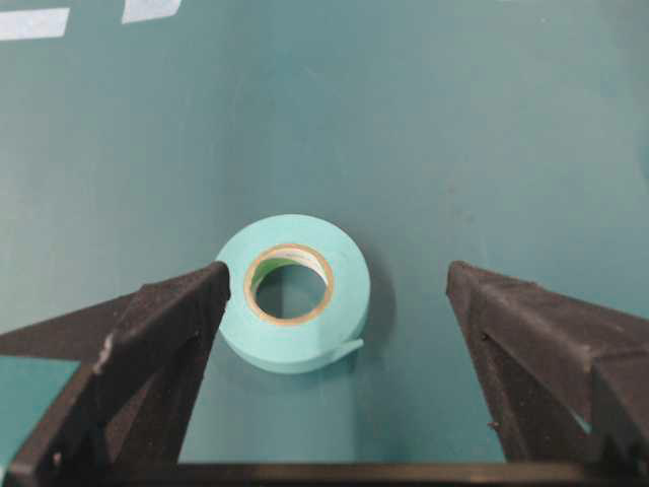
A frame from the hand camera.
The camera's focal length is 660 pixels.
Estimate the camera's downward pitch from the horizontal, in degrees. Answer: 61 degrees
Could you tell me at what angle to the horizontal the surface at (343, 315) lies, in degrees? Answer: 1 degree
